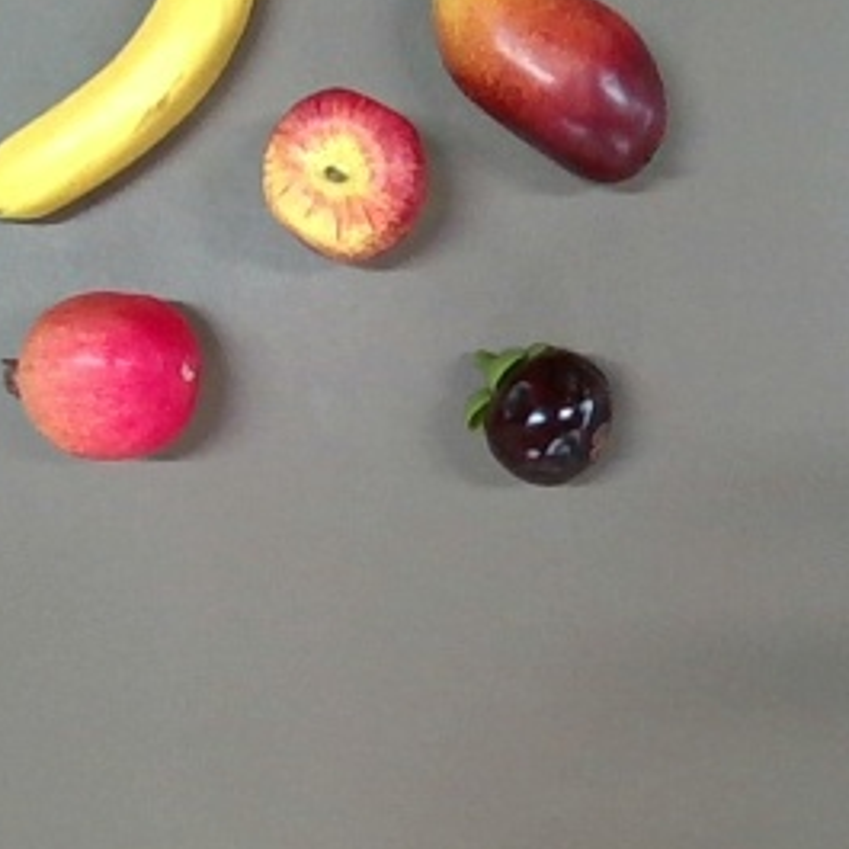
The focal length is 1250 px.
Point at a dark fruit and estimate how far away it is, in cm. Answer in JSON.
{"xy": [546, 402], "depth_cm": 54.2}
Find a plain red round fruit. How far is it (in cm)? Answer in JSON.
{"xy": [104, 376], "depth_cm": 53.0}
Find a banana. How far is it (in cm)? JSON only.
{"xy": [84, 142], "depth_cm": 54.6}
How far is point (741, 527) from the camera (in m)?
0.598
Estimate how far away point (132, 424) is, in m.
0.542
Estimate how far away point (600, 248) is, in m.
0.580
